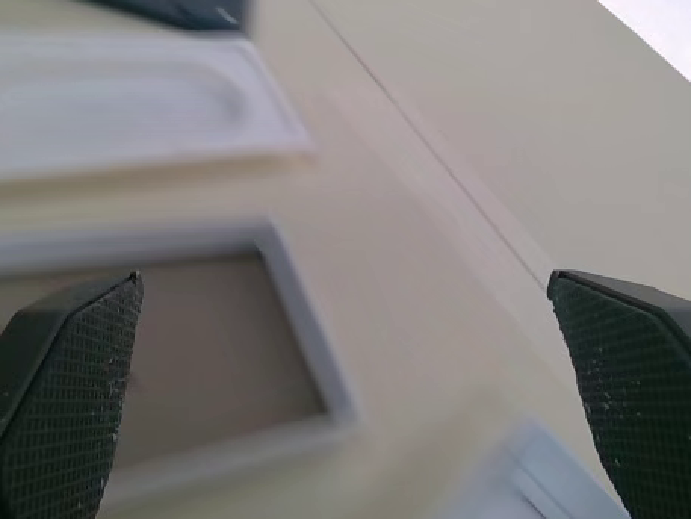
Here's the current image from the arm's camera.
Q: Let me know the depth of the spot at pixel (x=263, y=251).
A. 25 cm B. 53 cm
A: A
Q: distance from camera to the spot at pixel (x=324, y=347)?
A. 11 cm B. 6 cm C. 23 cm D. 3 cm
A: C
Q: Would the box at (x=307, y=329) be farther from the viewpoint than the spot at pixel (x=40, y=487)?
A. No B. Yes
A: B
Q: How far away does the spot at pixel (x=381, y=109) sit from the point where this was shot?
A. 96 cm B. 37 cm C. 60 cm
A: B
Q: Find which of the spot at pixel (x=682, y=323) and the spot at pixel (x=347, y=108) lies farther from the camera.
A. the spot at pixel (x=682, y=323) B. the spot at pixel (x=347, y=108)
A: B
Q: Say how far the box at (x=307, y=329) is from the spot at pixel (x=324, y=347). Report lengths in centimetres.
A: 1 cm
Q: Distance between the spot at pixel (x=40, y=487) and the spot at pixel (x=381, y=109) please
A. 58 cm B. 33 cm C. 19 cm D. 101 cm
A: B
